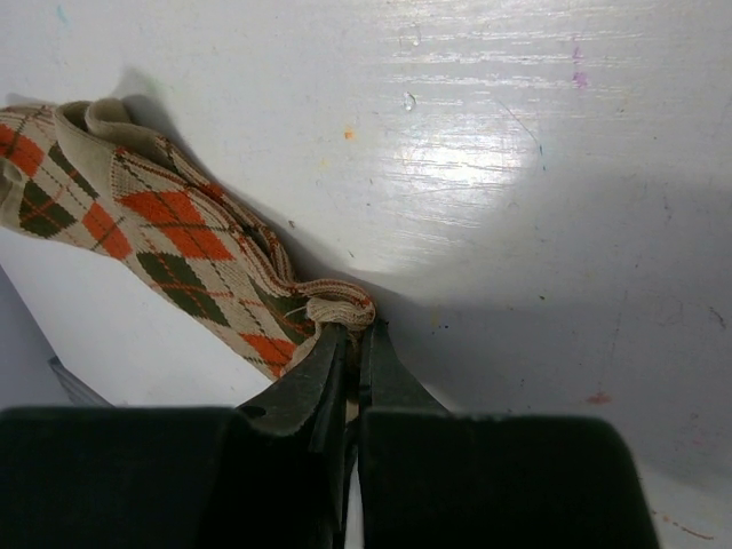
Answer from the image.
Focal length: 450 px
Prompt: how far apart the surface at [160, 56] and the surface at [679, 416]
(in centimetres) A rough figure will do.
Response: About 18 cm apart.

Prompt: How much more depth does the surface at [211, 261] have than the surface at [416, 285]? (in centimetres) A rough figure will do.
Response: 4 cm.

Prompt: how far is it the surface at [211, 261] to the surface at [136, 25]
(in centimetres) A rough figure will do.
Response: I get 8 cm.

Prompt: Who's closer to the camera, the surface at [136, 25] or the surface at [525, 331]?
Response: Going with the surface at [525, 331].

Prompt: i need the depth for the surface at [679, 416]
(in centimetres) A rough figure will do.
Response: The camera is 10 cm from the surface at [679, 416].

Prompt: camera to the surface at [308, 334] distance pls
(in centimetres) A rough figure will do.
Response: Roughly 16 cm.

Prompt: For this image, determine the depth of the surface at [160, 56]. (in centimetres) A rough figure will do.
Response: Close to 15 cm.

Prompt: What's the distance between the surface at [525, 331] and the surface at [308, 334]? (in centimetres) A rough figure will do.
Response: About 8 cm apart.

